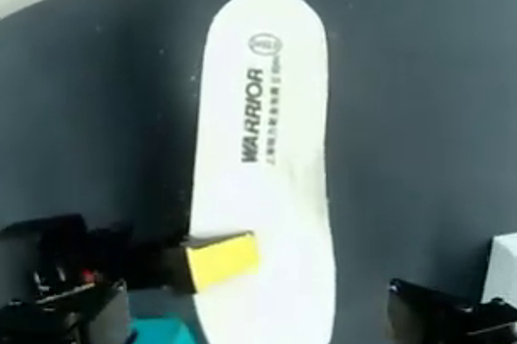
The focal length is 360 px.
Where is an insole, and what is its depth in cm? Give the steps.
Position in the image: (266, 172)
Opposite edges: (193, 191), (325, 186)
Size in pixels = √((325 - 193)² + (191 - 186)²) = 132 px
Actual size ≈ 7.1 cm
Depth = focal length · actual size / size in pixels = 360 · 7.1 / 132 = 19.4 cm
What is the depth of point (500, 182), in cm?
34.2
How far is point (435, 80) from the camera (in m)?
0.33
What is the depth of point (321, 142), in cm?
18.7
